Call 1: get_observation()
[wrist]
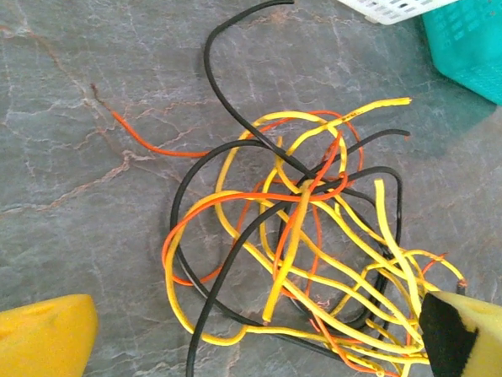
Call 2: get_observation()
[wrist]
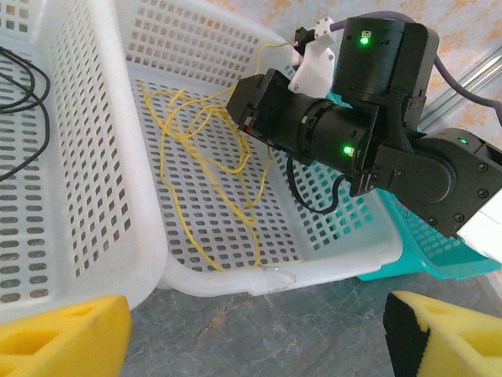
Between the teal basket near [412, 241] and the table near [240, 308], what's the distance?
182 millimeters
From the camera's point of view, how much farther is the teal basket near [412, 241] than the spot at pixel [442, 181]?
110 millimeters
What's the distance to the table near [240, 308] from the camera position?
311 millimeters
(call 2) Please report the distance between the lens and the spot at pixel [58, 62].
309 millimeters
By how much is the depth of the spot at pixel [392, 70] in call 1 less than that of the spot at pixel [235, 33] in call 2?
135 millimeters
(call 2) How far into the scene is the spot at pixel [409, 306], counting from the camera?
79 millimeters
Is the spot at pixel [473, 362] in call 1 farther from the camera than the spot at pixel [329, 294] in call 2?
no
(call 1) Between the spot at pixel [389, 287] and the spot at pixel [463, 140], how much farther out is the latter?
125 millimeters
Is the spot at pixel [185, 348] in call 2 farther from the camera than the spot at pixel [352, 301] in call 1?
yes
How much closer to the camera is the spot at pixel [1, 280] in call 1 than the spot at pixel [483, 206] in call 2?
101 millimeters
